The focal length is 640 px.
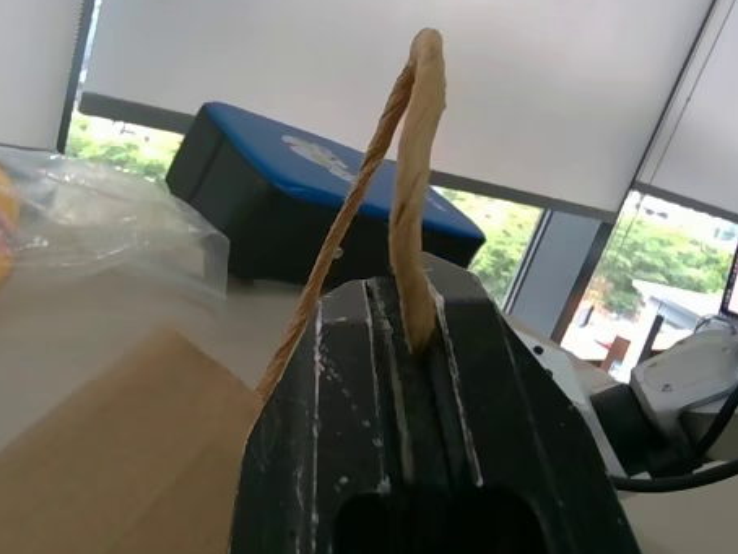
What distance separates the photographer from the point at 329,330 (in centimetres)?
7.2

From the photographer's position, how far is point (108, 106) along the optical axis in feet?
2.48

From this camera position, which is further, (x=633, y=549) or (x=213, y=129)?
(x=213, y=129)

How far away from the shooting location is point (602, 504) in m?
0.06

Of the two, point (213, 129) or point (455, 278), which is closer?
point (455, 278)

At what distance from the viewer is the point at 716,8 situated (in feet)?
3.87

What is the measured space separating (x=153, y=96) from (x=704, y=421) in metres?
0.68

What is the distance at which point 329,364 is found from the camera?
0.218ft

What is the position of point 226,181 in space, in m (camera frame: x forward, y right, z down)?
(0.635, -0.142, -0.096)

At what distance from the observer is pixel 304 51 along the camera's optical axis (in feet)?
2.81

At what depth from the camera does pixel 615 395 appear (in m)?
0.37

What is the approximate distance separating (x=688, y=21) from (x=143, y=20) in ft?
3.15

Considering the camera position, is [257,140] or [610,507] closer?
[610,507]

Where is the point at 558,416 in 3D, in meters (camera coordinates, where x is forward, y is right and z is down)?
(0.064, 0.018, 0.014)

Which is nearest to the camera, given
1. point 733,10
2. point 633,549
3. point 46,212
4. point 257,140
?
point 633,549

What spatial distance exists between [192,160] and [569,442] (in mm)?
700

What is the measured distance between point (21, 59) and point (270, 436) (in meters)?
0.75

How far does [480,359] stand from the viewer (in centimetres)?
6.6

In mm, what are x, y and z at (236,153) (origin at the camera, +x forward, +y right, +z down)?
(626, -131, -122)

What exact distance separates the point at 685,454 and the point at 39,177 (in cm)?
50.7

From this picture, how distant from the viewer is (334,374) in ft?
0.21

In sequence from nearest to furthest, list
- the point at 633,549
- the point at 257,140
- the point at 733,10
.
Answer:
1. the point at 633,549
2. the point at 257,140
3. the point at 733,10
